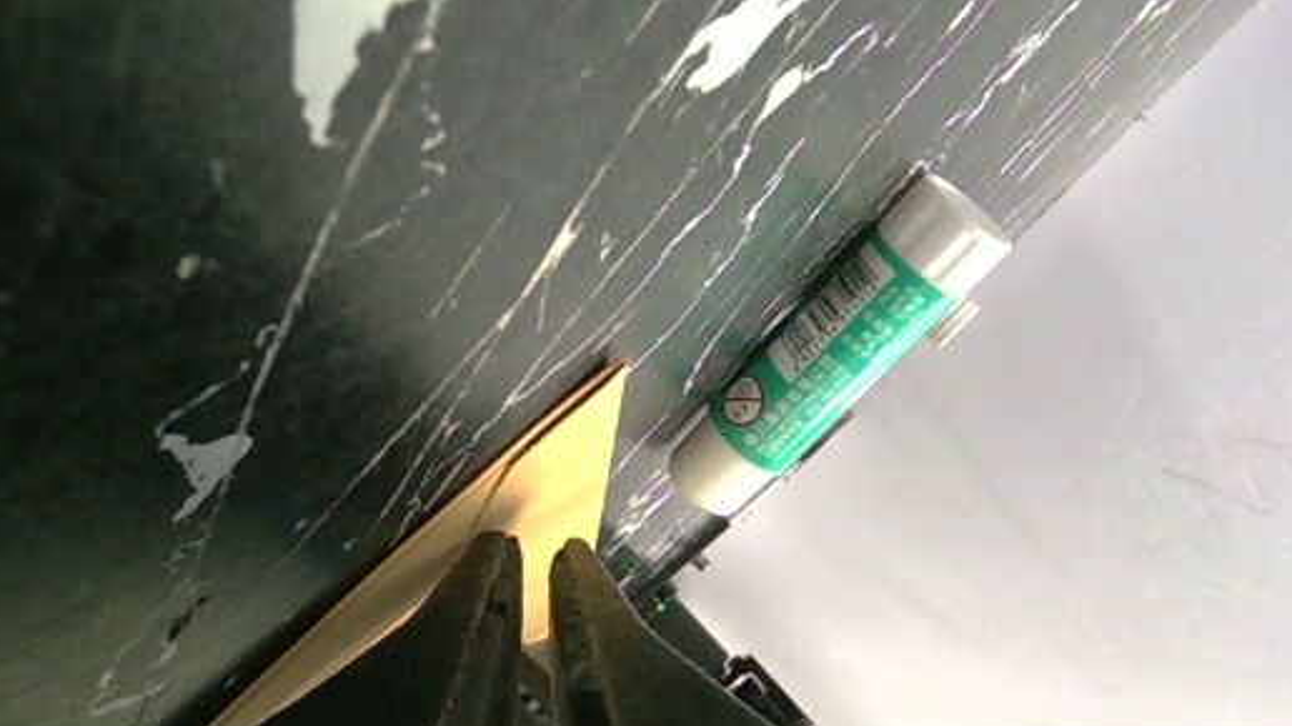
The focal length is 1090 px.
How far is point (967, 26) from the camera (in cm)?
12.1
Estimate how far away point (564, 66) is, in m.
0.060
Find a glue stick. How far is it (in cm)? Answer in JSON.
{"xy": [890, 299], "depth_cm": 18.8}
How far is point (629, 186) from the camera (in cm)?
8.2
